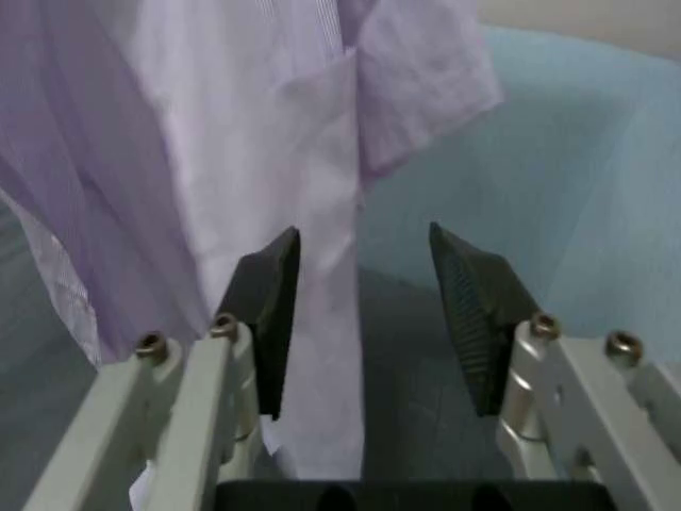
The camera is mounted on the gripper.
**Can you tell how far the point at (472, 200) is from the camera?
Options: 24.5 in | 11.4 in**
24.5 in

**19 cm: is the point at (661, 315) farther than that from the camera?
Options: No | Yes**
Yes

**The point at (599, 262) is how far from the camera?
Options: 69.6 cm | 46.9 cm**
46.9 cm

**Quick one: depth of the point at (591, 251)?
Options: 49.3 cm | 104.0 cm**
49.3 cm

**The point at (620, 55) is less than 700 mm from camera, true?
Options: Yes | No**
Yes

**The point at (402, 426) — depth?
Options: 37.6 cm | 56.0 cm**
56.0 cm

